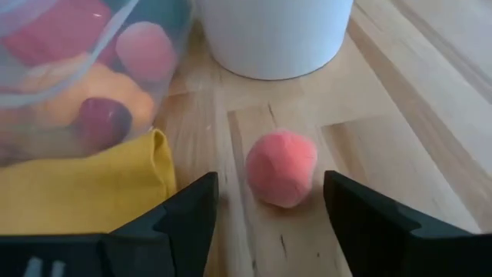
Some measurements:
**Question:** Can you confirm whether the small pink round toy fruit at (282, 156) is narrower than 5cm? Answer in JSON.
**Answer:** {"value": true}

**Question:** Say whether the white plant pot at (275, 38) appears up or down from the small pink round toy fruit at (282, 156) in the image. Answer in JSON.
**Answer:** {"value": "up"}

